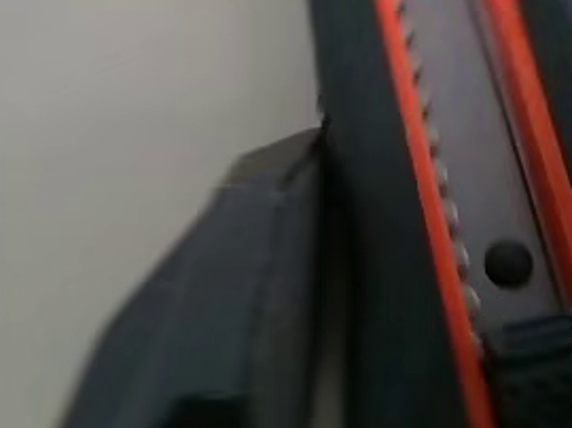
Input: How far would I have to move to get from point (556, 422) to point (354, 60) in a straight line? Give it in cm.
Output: Around 4.6 centimeters.
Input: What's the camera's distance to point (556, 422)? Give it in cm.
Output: That's 7.8 centimeters.
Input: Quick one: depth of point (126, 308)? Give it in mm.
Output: I'd say 74 millimeters.
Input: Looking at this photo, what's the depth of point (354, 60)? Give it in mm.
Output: I'd estimate 97 millimeters.
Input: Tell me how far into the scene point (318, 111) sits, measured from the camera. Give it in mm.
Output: The camera is 100 millimeters from point (318, 111).
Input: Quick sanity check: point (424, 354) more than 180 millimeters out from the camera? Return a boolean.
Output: False
